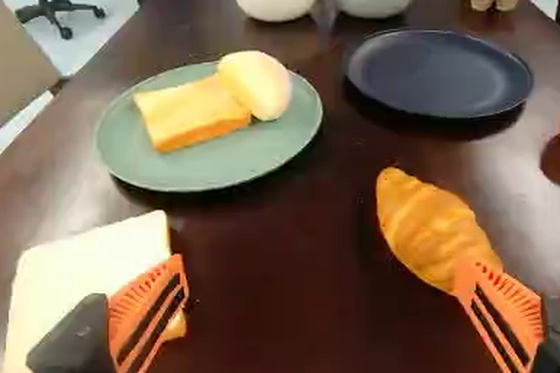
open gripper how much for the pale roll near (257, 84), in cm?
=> My estimate is 6.4 cm.
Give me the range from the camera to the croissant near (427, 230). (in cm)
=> 26.0 cm or so.
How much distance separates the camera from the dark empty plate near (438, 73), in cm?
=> Roughly 49.9 cm.
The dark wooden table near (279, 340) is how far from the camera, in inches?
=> It's roughly 9.7 in from the lens.
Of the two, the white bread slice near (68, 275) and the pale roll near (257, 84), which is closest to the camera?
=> It looks like the white bread slice is nearer.
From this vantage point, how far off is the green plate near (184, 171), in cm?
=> It's roughly 35.5 cm from the lens.
